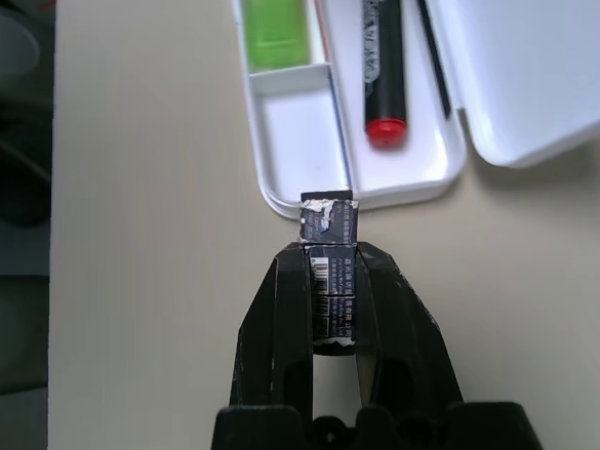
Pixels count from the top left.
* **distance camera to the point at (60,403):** 170 millimetres
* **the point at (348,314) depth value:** 116 millimetres
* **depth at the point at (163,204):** 186 millimetres
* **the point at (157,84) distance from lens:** 198 millimetres
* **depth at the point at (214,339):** 173 millimetres
